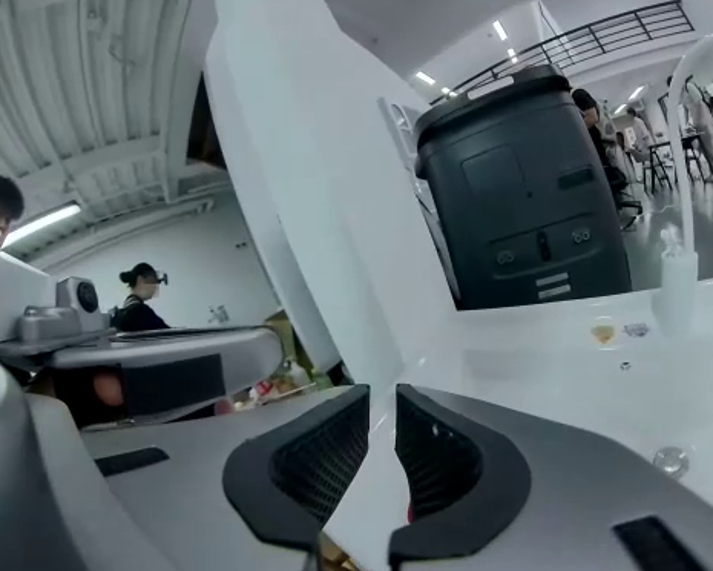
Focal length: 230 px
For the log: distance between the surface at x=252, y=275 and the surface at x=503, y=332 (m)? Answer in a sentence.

The 3D distance between the surface at x=252, y=275 and the surface at x=503, y=332 comes to 4.029 m.

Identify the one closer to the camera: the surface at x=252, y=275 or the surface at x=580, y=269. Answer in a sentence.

Comparing the surface at x=252, y=275 and the surface at x=580, y=269, the smaller distance from the camera belongs to the surface at x=580, y=269.

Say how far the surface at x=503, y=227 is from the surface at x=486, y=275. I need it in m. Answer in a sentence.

As the crow flies, the surface at x=503, y=227 to the surface at x=486, y=275 is 0.155 m.

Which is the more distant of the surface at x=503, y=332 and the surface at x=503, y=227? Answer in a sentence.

Of the pair the surface at x=503, y=332 and the surface at x=503, y=227, the one farther out is the surface at x=503, y=227.

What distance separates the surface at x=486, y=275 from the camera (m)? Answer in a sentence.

The depth of the surface at x=486, y=275 is 0.653 m.

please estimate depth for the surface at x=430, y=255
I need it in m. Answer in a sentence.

In this image, the depth of the surface at x=430, y=255 is roughly 0.517 m.

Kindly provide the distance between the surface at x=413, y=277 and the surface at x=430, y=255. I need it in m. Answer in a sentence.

The straight-line distance between the surface at x=413, y=277 and the surface at x=430, y=255 is 0.093 m.

